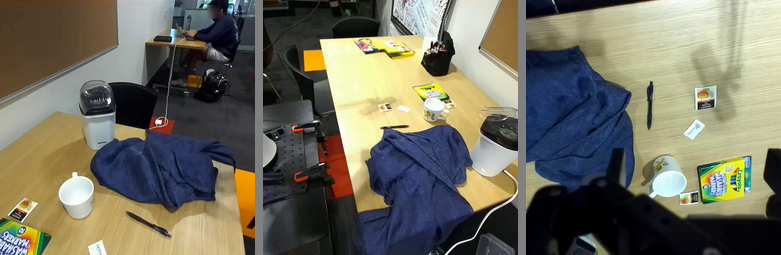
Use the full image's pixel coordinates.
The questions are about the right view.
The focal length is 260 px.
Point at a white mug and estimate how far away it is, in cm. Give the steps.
Pixel: (669, 183)
Endpoints: (666, 154), (667, 197)
Size in pixels = sqrt((667 - 666)^2 + (197 - 154)^2) = 43 px
Physical size: about 12.4 cm
Distance from the camera = focal length * physical size / size in pixels = 260 * 12.4 / 43 = 75.0 cm
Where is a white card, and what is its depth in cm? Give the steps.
Pixel: (694, 129)
Endpoints: (687, 137), (701, 122)
Size in pixels = sqrt((701 - 687)^2 + (137 - 122)^2) = 21 px
Physical size: about 5.8 cm
Distance from the camera = focal length * physical size / size in pixels = 260 * 5.8 / 21 = 71.8 cm
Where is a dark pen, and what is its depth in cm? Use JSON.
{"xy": [649, 105], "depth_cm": 68.8}
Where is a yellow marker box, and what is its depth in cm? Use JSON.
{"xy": [724, 180], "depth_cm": 86.8}
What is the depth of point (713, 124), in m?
0.75
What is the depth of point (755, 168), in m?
0.87
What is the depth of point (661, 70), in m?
0.65
